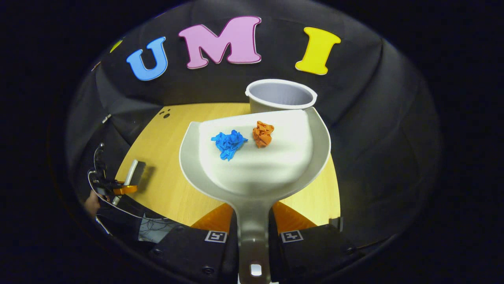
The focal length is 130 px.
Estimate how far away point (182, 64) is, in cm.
34.0
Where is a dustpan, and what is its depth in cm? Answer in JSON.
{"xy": [266, 172], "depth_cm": 15.5}
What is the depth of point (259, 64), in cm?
37.8
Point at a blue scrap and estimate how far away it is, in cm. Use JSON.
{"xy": [230, 142], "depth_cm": 17.5}
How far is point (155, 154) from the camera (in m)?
0.413
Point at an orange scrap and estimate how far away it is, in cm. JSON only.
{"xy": [261, 132], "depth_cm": 17.4}
